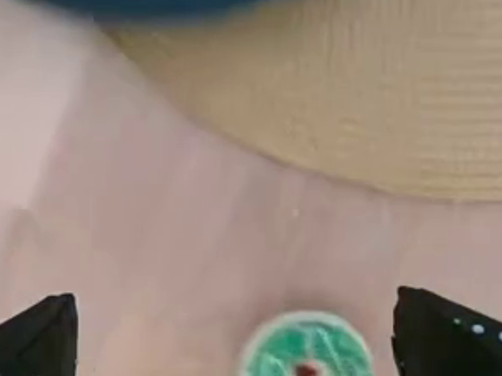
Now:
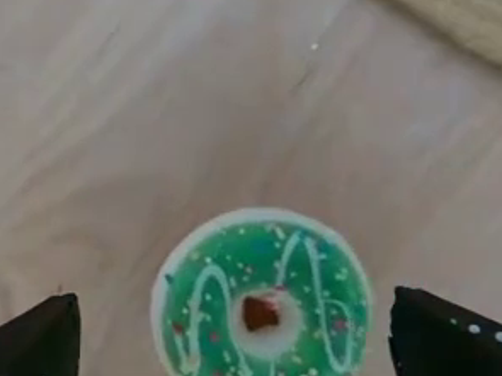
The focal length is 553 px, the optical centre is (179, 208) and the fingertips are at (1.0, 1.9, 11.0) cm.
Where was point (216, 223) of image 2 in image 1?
[265, 330]
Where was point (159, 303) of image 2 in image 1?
out of view
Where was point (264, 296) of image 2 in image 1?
[305, 363]
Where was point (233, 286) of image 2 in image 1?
[286, 364]
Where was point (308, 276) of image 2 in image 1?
[326, 349]
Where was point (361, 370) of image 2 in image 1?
out of view
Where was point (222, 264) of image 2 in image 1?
[275, 354]
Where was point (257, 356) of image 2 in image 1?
out of view
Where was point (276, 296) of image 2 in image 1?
[312, 362]
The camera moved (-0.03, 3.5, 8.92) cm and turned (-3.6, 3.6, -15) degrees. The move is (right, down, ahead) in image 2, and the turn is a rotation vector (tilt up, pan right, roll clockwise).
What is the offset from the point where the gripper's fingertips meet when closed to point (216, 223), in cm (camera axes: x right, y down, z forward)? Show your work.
Same point in image 1: (265, 330)
Lens distortion: small
Corrected for the turn = (265, 330) rotated by (3.6, -3.6, 15) degrees = (200, 307)
Parallax in y = 307 − 223 = 84 px
Pixels from centre = 307 − 208 = 99 px
Depth = (focal length × move down − pixels from centre × move ahead) ÷ parallax = (553 × 3.5 − 99 × 8.92) ÷ 84 = (1935.5 − 883.08) ÷ 84 = 1052.42 ÷ 84 = 12.5 cm
Right of the camera = (x − centre x) × depth ÷ focal length = (216 − 179) × 12.5 ÷ 553 = 0.8 cm
Down from the camera = (y − centre y) × depth ÷ focal length = (223 − 208) × 12.5 ÷ 553 = 0.3 cm
From the fingertips = (right, down, depth) − fingertips = (0.8, 0.3, 12.5) − (1.0, 1.9, 11.0) = (-0.2, -1.6, 1.5) cm
Between the fingers? no
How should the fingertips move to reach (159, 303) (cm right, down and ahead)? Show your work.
Same point in image 1: out of view, so can't triangulate
Depth by eye ≈ 12.5 cm
Right of the camera = (x − centre x) × depth ÷ focal length = (159 − 179) × 12.5 ÷ 553 = -0.5 cm
Down from the camera = (y − centre y) × depth ÷ focal length = (303 − 208) × 12.5 ÷ 553 = 2.1 cm
From the fingertips = (right, down, depth) − fingertips = (-0.5, 2.1, 12.5) − (1.0, 1.9, 11.0) = (-1.5, 0.2, 1.5) cm
Between the fingers? maybe
